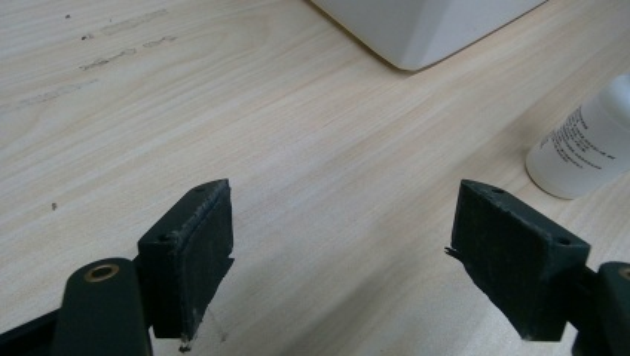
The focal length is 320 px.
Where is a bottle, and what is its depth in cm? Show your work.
Pixel: (587, 140)
Endpoints: (571, 114), (619, 175)
Apparent size = sqrt((619 - 571)^2 + (175 - 114)^2) = 78 px
Actual size ≈ 3.0 cm
Distance from the camera = focal length * actual size / apparent size = 320 * 3.0 / 78 = 12.3 cm
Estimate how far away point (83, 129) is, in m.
0.149
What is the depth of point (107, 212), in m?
0.131
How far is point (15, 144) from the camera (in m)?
0.142
